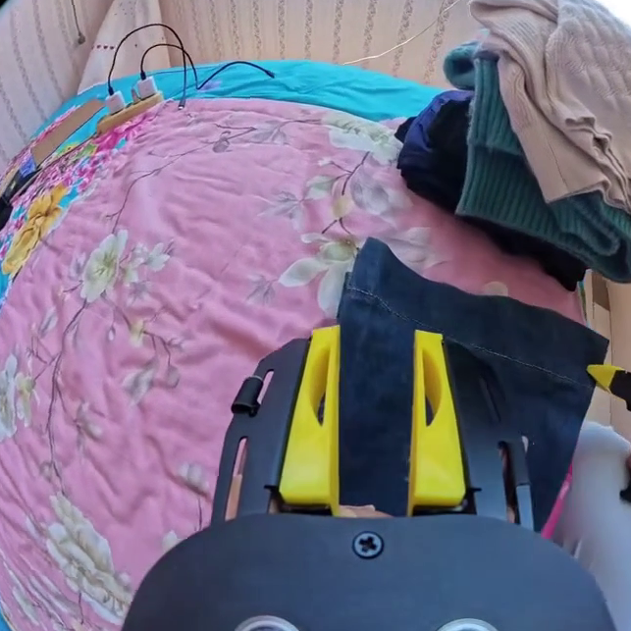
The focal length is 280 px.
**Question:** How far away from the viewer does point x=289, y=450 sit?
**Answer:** Point x=289, y=450 sits about 3in away.

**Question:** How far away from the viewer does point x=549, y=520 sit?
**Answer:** Point x=549, y=520 sits about 6in away.

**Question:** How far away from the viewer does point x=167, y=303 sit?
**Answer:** Point x=167, y=303 sits about 11in away.

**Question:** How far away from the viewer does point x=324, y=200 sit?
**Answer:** Point x=324, y=200 sits about 13in away.

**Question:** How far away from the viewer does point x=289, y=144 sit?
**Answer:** Point x=289, y=144 sits about 15in away.

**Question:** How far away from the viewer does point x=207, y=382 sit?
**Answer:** Point x=207, y=382 sits about 10in away.

